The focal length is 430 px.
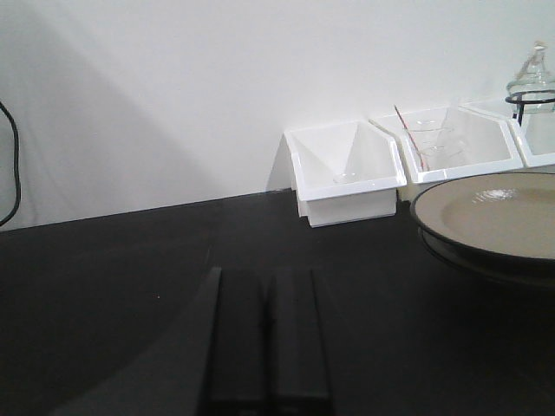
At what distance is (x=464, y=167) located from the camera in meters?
0.61

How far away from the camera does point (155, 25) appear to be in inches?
29.84

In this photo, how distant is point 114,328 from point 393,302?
305mm

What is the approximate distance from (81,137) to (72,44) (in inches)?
6.53

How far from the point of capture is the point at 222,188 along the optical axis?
2.793 ft

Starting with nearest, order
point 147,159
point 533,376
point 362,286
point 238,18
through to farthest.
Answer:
1. point 533,376
2. point 362,286
3. point 238,18
4. point 147,159

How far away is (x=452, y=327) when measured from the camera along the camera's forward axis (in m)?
0.39

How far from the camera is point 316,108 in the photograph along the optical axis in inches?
31.77

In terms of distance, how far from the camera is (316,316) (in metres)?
0.10

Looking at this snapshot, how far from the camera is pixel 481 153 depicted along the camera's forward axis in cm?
67.9

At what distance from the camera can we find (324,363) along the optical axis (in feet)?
0.26

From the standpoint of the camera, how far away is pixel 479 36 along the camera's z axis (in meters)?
0.77

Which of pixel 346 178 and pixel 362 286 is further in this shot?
pixel 346 178

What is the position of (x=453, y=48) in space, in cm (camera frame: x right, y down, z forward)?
(33.8, -25.6, 77.8)

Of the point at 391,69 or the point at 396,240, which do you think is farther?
the point at 391,69

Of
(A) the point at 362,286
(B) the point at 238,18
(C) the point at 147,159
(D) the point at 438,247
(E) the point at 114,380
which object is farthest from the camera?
(C) the point at 147,159

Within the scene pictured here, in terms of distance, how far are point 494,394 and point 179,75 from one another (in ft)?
2.21

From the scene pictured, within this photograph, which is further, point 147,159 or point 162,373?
point 147,159

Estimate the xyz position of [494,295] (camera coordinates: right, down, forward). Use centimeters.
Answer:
(22.6, 10.5, 42.7)

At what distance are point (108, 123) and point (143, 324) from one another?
45.6 centimetres

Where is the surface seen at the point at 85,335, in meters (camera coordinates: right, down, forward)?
(-0.200, 0.161, 0.476)

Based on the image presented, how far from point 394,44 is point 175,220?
1.658 ft

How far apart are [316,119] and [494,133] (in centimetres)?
30.3
